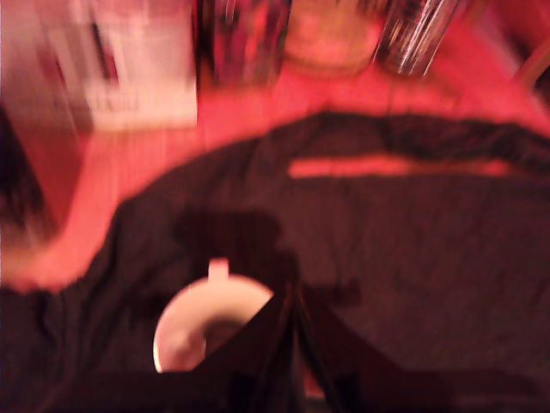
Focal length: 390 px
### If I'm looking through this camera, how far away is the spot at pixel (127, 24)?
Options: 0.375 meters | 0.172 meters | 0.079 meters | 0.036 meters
0.375 meters

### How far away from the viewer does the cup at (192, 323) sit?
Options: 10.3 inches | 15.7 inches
10.3 inches

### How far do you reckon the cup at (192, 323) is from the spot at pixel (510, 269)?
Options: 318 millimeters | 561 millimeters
318 millimeters

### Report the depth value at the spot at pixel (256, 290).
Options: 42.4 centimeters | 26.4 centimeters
26.4 centimeters

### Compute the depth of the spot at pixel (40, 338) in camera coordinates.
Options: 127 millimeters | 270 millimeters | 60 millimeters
270 millimeters

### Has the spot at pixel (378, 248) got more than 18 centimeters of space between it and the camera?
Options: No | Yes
Yes

